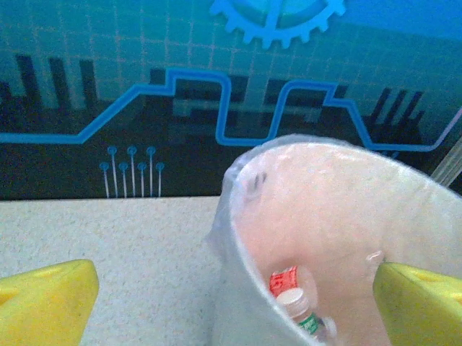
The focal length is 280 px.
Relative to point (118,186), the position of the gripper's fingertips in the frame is lower.
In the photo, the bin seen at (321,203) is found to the right of the gripper.
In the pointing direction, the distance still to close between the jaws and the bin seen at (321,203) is 265 mm.
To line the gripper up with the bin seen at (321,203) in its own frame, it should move 121 mm to the right and 144 mm down.
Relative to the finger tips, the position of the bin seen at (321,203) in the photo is higher.
